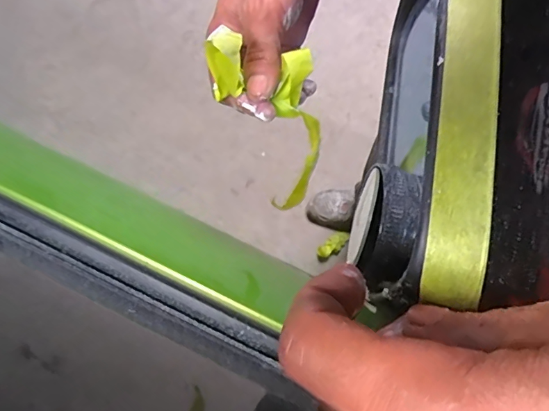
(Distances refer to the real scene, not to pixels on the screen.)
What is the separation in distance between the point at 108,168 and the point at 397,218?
126.9 centimetres

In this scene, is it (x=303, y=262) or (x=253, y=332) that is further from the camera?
(x=303, y=262)

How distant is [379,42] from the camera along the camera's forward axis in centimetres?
147.6

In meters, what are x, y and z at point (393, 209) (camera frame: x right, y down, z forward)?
(0.053, 0.002, 0.200)

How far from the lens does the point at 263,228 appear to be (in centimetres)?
126.0

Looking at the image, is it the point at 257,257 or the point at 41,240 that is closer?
the point at 41,240

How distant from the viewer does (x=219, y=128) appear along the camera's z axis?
1.41 metres

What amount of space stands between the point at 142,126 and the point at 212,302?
47.69 inches

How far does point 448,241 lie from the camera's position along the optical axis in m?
0.14

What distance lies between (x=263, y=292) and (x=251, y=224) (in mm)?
827

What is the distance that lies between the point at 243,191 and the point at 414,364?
4.024 ft

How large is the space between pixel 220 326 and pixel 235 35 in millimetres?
186

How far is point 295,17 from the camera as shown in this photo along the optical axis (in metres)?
0.32

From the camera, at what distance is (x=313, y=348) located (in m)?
0.12

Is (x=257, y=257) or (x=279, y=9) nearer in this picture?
(x=279, y=9)

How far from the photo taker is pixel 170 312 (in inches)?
11.20

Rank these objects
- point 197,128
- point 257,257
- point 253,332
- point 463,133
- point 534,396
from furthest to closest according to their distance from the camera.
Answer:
point 197,128 > point 257,257 > point 253,332 > point 463,133 > point 534,396

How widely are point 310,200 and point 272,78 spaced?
96.7 centimetres

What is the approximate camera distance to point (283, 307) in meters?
0.44

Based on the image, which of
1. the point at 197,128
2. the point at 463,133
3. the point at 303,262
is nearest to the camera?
the point at 463,133

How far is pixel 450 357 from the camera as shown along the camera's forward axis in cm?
9.9

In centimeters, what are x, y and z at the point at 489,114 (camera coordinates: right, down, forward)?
(7.1, -3.0, 15.0)

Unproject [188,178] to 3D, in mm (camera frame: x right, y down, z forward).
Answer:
(-257, -80, 1336)
